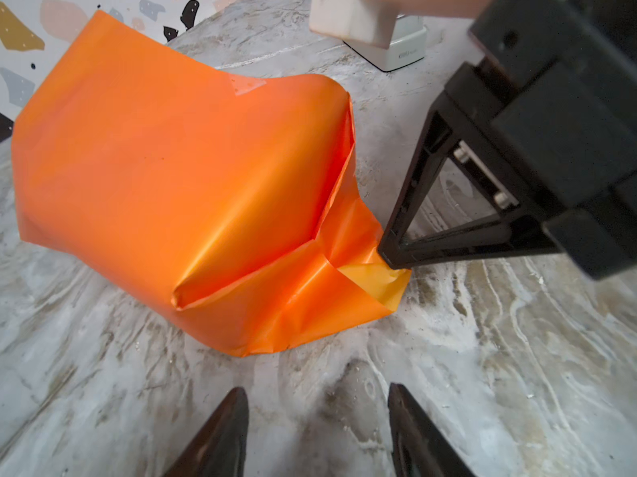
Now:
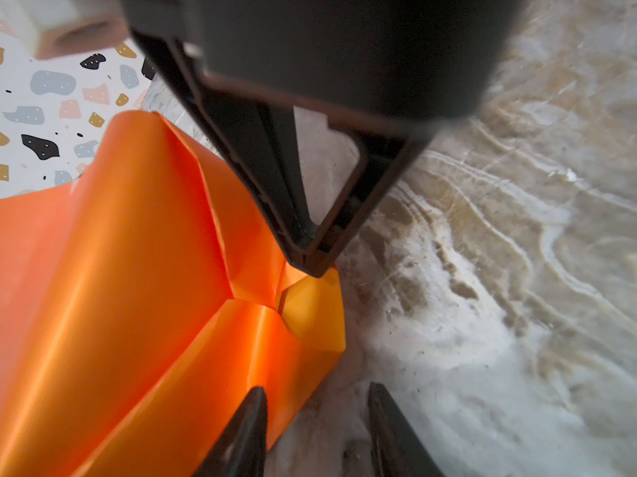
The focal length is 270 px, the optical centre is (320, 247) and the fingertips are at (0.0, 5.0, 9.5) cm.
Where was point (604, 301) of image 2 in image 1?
[528, 347]
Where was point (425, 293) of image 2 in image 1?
[436, 299]
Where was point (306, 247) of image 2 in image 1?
[406, 251]
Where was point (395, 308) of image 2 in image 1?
[414, 298]
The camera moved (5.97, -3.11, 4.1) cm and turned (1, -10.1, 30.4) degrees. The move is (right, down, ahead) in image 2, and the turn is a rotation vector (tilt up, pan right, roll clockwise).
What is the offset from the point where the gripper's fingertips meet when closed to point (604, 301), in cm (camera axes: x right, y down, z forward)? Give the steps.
Same point in image 1: (528, 347)
Lens distortion: small, but non-square pixels can throw off triangulation
Estimated depth ≈ 7.6 cm
Right of the camera ≈ 8.1 cm
Down from the camera ≈ 1.4 cm
Offset = (right, down, depth) − fingertips = (8.1, 1.4, 7.6) − (0.0, 5.0, 9.5) = (8.1, -3.6, -1.9) cm
Between the fingers? no
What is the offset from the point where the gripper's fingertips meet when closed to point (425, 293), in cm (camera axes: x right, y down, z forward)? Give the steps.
Same point in image 1: (436, 299)
Lens distortion: small
With the camera's turn undone = (436, 299) rotated by (-1, 10.1, -30.4) degrees = (509, 223)
Disparity in x = 509 − 425 = 84 px
Pixels from centre = 509 − 320 = 189 px
Depth = (focal length × move right − pixels from centre × move ahead) ÷ disparity = (270 × 5.97 − 189 × 4.1) ÷ 84 = (1611.9 − 774.9) ÷ 84 = 837 ÷ 84 = 10.0 cm
Right of the camera = (x − centre x) × depth ÷ focal length = (425 − 320) × 10.0 ÷ 270 = 3.9 cm
Down from the camera = (y − centre y) × depth ÷ focal length = (293 − 247) × 10.0 ÷ 270 = 1.7 cm
Offset = (right, down, depth) − fingertips = (3.9, 1.7, 10.0) − (0.0, 5.0, 9.5) = (3.9, -3.3, 0.5) cm
Between the fingers? no
